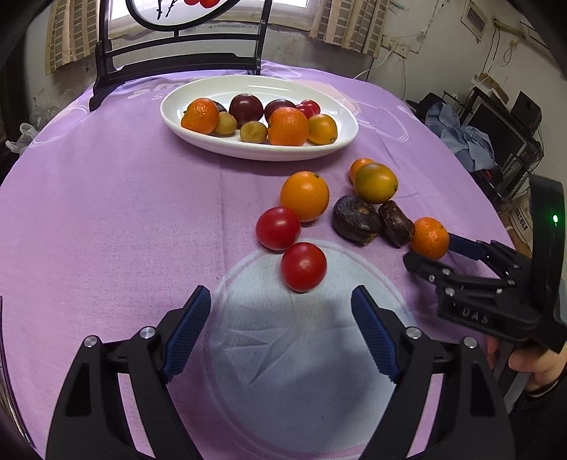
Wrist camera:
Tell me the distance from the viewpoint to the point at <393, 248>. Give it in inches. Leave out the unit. 7.0
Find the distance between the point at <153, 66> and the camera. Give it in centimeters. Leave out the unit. 29.1
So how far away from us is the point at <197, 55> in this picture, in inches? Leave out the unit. 12.0
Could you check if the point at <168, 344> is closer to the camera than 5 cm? no
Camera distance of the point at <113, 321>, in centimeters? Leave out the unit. 10.2
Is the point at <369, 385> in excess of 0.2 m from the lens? no
